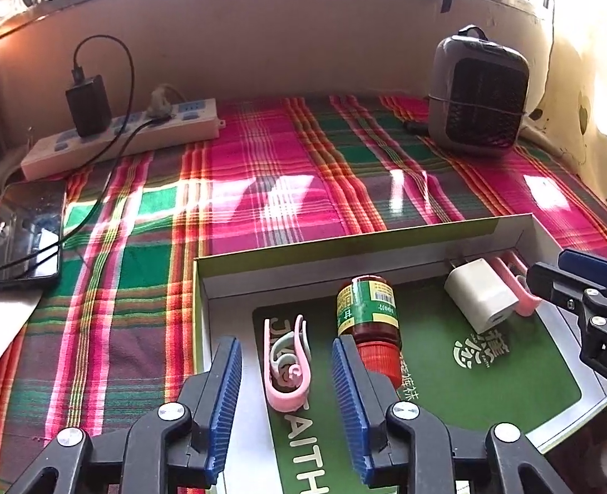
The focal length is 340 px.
Q: Estimate depth: the grey heater at pixel 480,93.
A: 0.303 m
Q: Answer this for the image: the black adapter at pixel 88,106 closer to the camera than the red cap at pixel 380,358? (yes/no)
A: No
Q: Estimate the camera's range to the pink-and-mint clip at pixel 288,358.
A: 0.161 m
Q: Checking: how far is the green liner at pixel 224,269 from the white charger at pixel 485,299?
A: 0.151 m
